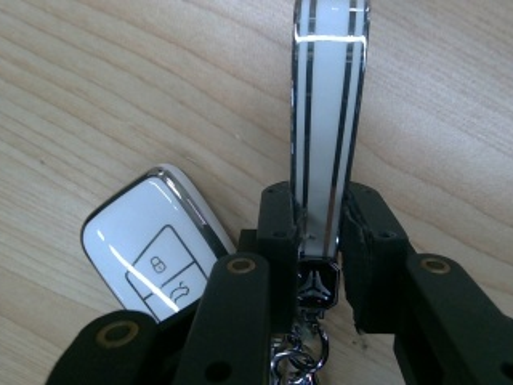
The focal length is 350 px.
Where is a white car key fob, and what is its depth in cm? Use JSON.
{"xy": [156, 241], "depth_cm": 10.8}
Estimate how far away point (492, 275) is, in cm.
11.6
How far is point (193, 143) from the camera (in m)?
0.117
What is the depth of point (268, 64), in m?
0.111
